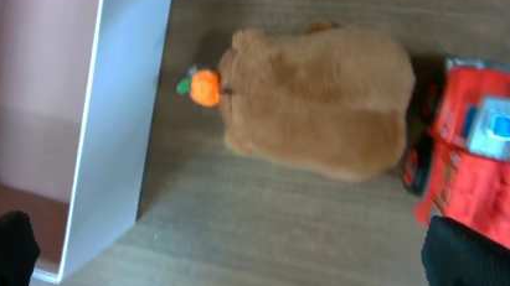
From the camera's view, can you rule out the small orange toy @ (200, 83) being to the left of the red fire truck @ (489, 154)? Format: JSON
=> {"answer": "no"}
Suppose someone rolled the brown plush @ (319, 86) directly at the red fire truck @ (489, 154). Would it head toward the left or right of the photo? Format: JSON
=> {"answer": "right"}
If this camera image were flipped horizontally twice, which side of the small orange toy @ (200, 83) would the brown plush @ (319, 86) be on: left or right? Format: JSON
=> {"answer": "right"}
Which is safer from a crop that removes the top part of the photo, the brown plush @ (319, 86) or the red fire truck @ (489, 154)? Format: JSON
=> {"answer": "the red fire truck"}
